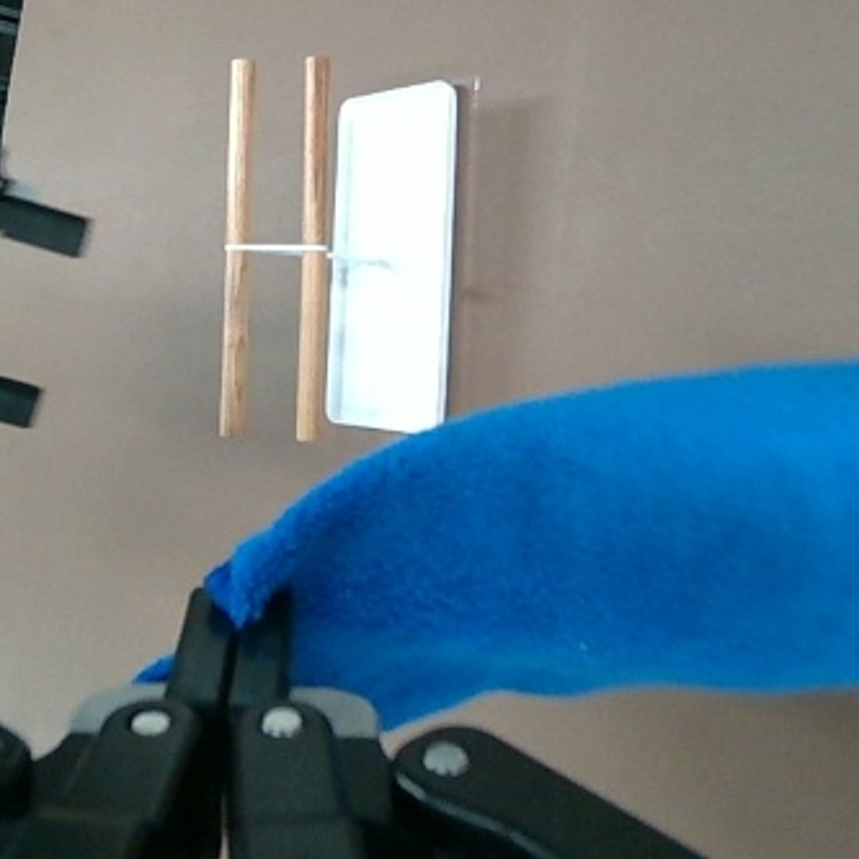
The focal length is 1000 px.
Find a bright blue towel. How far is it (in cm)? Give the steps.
Location: (780, 527)
Edges: (611, 388), (636, 684)
Apparent size = sqrt((636 - 611)^2 + (684 - 388)^2) = 297 px
True size: about 5.7 cm
Distance from the camera = focal length * true size / apparent size = 1000 * 5.7 / 297 = 19.2 cm
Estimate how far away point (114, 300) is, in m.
0.993
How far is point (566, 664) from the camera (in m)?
0.179
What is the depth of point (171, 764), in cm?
11.0
